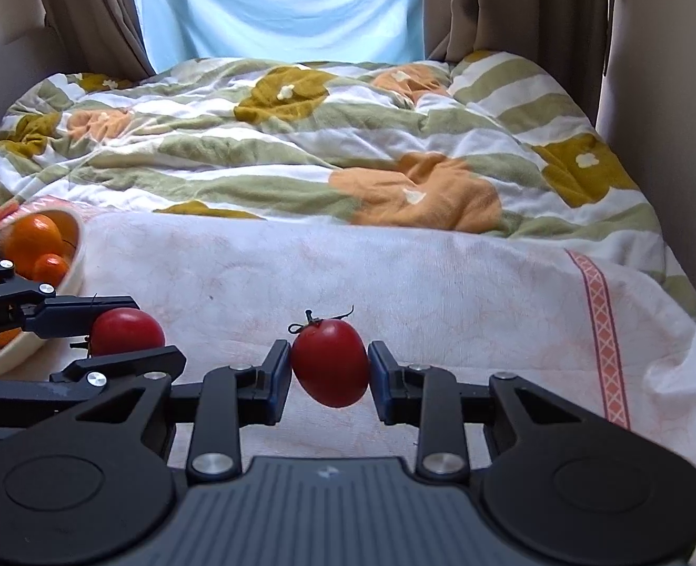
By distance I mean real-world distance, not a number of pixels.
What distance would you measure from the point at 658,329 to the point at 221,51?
5.331ft

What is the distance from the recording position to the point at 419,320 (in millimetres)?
240

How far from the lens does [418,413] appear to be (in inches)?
3.89

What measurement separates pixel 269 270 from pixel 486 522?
246 millimetres

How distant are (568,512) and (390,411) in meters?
0.061

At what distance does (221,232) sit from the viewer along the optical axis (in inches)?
12.27

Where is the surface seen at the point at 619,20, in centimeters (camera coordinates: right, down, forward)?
(83.3, -75.2, 75.3)

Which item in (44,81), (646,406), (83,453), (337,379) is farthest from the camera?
(44,81)

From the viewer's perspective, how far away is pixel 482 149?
0.655 metres

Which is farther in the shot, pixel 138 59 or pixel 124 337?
pixel 138 59

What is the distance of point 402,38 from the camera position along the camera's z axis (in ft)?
3.941

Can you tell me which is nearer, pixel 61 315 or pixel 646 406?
pixel 61 315

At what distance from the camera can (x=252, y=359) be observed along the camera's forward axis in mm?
226

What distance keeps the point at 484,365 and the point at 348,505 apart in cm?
18.4

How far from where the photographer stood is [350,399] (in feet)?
0.441

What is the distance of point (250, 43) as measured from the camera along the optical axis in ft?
4.188

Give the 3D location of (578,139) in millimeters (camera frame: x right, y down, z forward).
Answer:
(493, -291, 685)

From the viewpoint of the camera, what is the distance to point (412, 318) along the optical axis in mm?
243

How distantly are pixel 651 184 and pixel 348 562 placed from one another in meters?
1.118

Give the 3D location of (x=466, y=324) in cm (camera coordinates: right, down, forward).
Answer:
(7.4, 2.6, 23.6)

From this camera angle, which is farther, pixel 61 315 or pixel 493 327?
pixel 493 327

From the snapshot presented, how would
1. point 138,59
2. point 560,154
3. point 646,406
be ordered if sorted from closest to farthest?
point 646,406 < point 560,154 < point 138,59

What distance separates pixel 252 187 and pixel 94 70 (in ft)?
4.240
